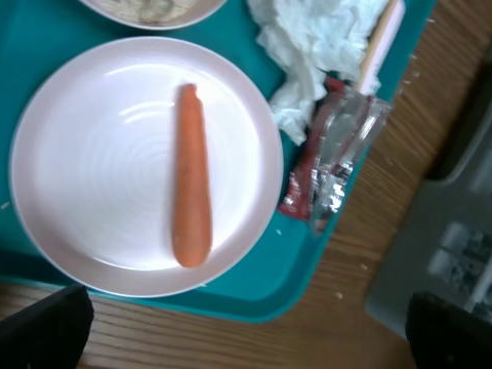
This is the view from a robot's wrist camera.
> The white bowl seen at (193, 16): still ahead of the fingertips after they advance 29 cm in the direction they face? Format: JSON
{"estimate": false}
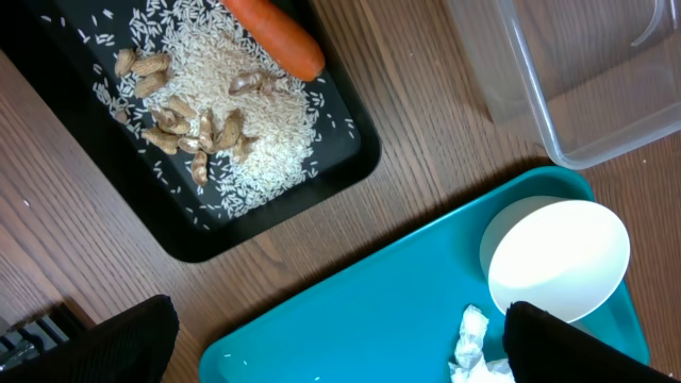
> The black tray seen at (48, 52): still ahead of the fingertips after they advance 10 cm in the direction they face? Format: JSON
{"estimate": true}
